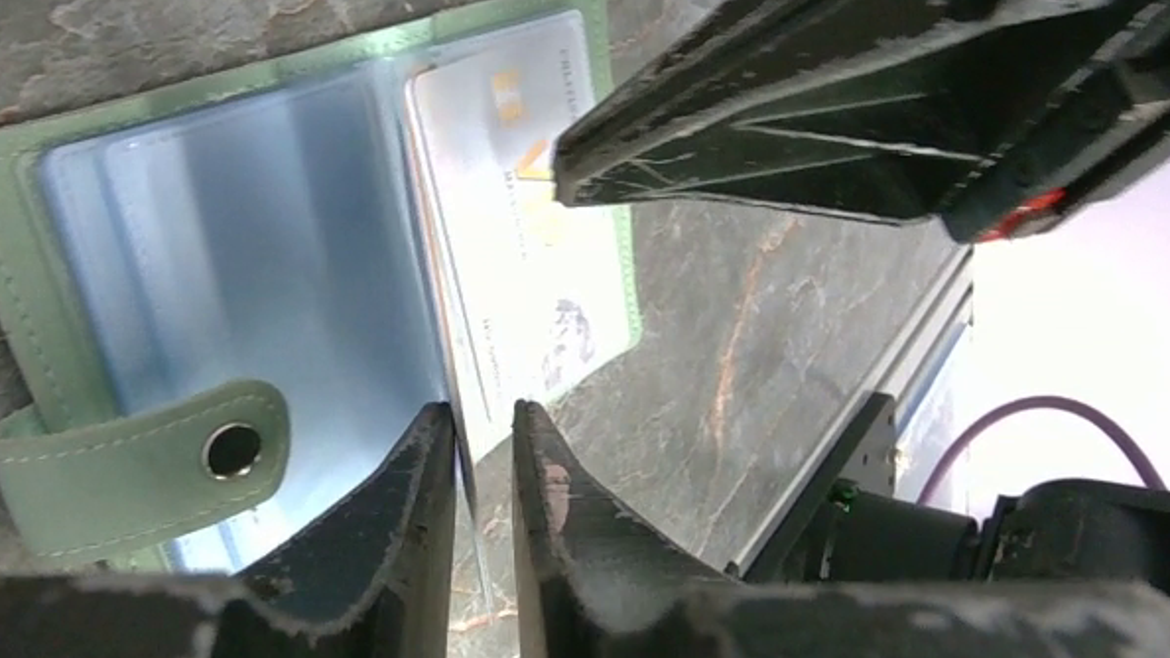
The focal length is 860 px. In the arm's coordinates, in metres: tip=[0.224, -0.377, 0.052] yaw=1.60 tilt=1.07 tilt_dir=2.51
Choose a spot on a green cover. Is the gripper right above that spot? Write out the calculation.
Green cover: pixel (111, 495)
Spot straight below the gripper: (348, 395)
Error right in the picture ~ -0.055 m
Error up in the picture ~ -0.004 m
Picture right, in the arm's axes = (cos(yaw), sin(yaw)) = (cos(1.60), sin(1.60)) = (-0.029, 1.000)
Picture up, in the arm's axes = (-sin(yaw), cos(yaw)) = (-1.000, -0.029)
Move = error right * picture right + error up * picture up = -0.055 * (-0.029, 1.000) + (-0.004) * (-1.000, -0.029) = (0.006, -0.055) m
New position = tip + move = (0.224, -0.377) + (0.006, -0.055) = (0.230, -0.432) m
Length of the move = sqrt(0.006**2 + (-0.055)**2) = 0.055 m
Lined up (within 0.02 m)? 0.055 >= 0.02, so no
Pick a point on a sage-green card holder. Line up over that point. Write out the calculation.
Sage-green card holder: pixel (192, 225)
Spot straight below the gripper: (348, 395)
Error right in the picture ~ -0.035 m
Error up in the picture ~ 0.035 m
Picture right, in the arm's axes = (cos(yaw), sin(yaw)) = (cos(1.60), sin(1.60)) = (-0.029, 1.000)
Picture up, in the arm's axes = (-sin(yaw), cos(yaw)) = (-1.000, -0.029)
Move = error right * picture right + error up * picture up = -0.035 * (-0.029, 1.000) + 0.035 * (-1.000, -0.029) = (-0.034, -0.036) m
New position = tip + move = (0.224, -0.377) + (-0.034, -0.036) = (0.190, -0.413) m
Length of the move = sqrt((-0.034)**2 + (-0.036)**2) = 0.050 m
Lined up to begin with (within 0.02 m)? 0.050 >= 0.02, so no
